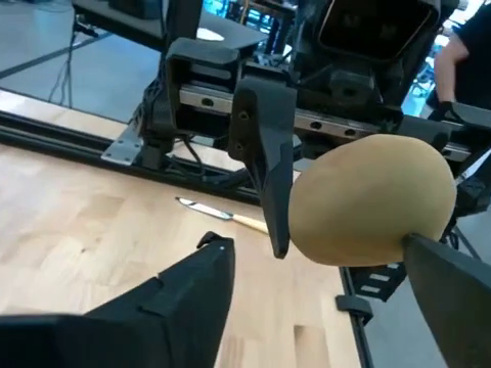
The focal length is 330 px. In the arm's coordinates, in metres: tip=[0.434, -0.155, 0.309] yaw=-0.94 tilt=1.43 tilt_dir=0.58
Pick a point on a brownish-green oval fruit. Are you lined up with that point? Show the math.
Brownish-green oval fruit: pixel (373, 193)
Where the gripper would land, going straight down: (319, 245)
Gap right in the image ≈ 0.009 m
Gap up in the image ≈ 0.002 m
Image right, in the arm's axes = (cos(yaw), sin(yaw)) = (cos(-0.94), sin(-0.94)) = (0.590, -0.808)
Image up, in the arm's axes = (-sin(yaw), cos(yaw)) = (0.808, 0.590)
Move = gap right × image right + gap up × image up = 0.009 × (0.590, -0.808) + 0.002 × (0.808, 0.590) = (0.007, -0.006) m
New position = tip + move = (0.434, -0.155) + (0.007, -0.006) = (0.441, -0.161) m
Length of the move = √(0.007² + (-0.006)²) = 0.009 m
Lined up (within 0.02 m)? 0.009 < 0.02, so yes
